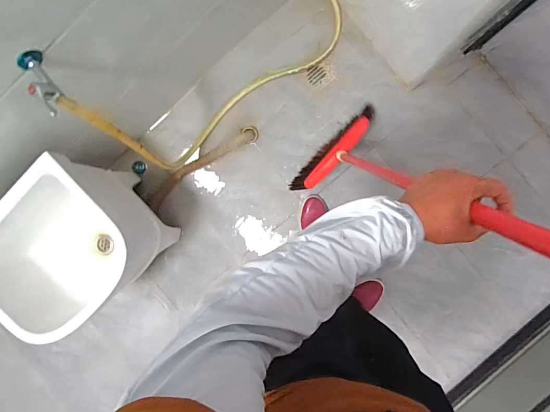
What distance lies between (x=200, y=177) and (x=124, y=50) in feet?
1.470

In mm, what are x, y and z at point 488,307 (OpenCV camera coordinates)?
(728, 347, 1195)

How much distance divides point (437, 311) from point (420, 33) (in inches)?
34.56

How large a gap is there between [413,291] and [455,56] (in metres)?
0.788

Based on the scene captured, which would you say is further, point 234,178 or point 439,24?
point 234,178

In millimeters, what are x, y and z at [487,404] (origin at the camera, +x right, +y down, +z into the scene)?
(696, 652, 1148)

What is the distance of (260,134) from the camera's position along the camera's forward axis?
124.8cm

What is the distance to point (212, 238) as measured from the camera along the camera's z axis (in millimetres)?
1295

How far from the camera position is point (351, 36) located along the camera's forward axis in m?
1.164

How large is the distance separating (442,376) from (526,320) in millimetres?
340

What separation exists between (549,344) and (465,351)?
0.245 m

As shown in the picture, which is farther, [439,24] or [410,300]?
[410,300]

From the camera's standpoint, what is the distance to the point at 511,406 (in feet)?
3.623

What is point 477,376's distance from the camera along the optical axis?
1.192 metres

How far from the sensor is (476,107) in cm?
117.4

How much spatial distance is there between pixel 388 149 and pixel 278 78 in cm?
45.5

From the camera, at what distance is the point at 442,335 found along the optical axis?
3.963 ft

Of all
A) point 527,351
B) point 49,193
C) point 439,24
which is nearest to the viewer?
point 439,24

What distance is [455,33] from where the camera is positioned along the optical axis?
723mm

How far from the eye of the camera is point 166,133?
128.2 cm

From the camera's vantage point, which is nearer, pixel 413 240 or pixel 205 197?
pixel 413 240

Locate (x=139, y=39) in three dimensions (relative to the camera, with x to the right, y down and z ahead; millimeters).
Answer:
(-399, -494, 1076)

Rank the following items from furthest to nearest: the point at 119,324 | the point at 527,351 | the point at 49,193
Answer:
the point at 119,324 > the point at 527,351 > the point at 49,193
